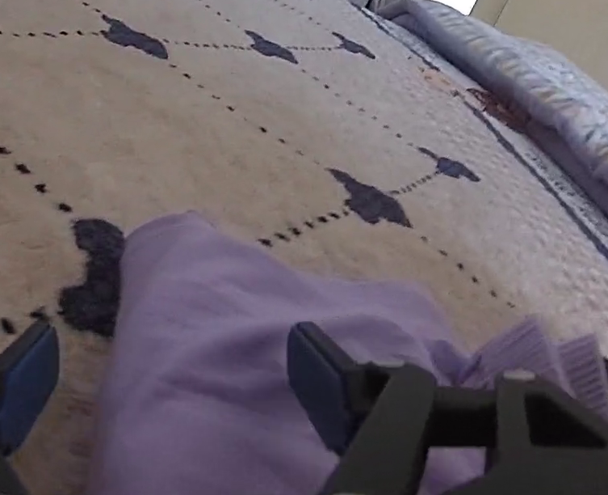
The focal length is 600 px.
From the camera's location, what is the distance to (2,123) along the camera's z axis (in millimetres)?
250

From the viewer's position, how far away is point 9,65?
0.300m

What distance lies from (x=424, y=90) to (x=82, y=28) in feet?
1.623

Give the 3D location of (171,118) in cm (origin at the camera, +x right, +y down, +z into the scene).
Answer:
(-7.7, -7.6, 34.5)

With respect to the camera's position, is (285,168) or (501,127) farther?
(501,127)

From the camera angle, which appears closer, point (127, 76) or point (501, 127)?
point (127, 76)

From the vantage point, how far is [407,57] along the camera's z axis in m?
0.894

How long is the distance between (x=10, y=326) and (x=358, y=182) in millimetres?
273

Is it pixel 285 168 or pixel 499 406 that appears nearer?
pixel 499 406

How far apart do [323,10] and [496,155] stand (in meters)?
0.414

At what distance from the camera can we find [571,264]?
1.650ft

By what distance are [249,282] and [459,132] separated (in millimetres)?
564

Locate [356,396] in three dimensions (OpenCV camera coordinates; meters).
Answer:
(0.010, 0.025, 0.101)

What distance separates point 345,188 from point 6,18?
0.258m

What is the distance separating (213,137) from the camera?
352 millimetres

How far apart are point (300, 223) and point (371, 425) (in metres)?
0.234

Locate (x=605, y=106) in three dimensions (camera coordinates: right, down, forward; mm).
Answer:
(657, -275, 1150)

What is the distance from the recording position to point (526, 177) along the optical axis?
2.207 feet

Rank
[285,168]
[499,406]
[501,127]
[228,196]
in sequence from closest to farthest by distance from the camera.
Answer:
[499,406] → [228,196] → [285,168] → [501,127]

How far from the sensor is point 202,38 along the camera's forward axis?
0.519 metres

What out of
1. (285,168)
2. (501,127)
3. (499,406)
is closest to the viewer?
(499,406)

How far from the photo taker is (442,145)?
0.612 m

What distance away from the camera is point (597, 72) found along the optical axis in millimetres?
1972
